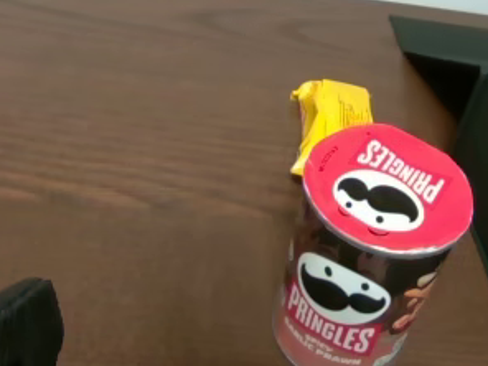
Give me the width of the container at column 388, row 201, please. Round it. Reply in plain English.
6 centimetres
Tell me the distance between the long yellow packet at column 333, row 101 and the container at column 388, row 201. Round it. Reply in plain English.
It's about 18 centimetres.
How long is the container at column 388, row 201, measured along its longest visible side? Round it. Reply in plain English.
around 12 centimetres
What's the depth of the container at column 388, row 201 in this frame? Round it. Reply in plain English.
Around 21 centimetres.
